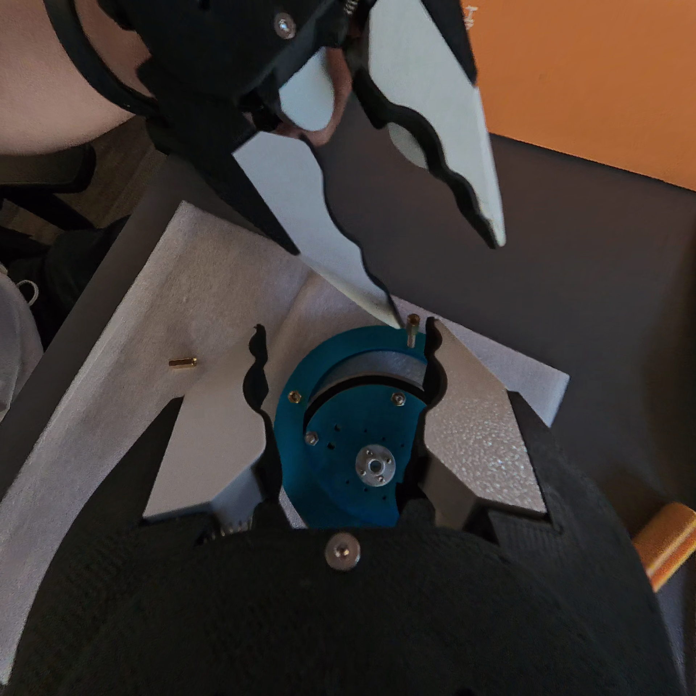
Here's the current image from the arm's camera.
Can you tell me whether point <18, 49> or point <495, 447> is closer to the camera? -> point <495, 447>
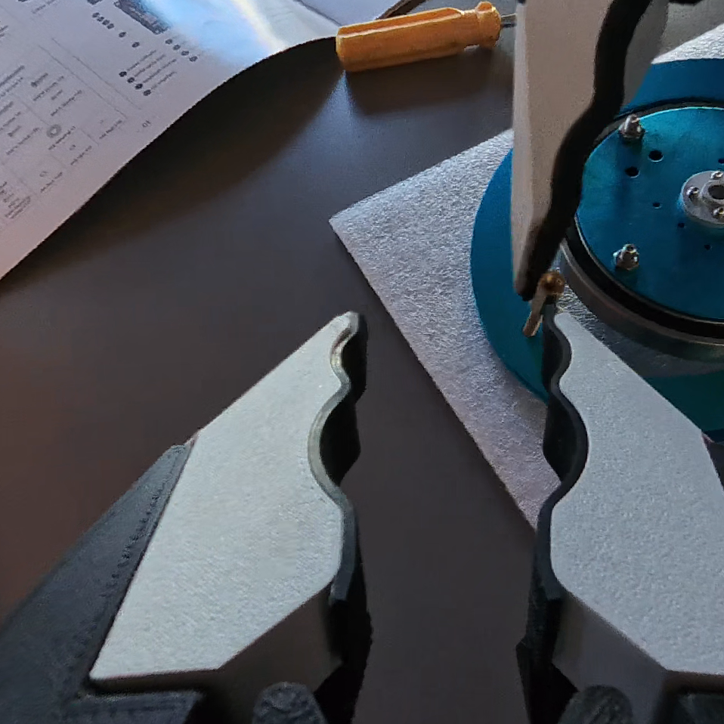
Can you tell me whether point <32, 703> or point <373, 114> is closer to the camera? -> point <32, 703>
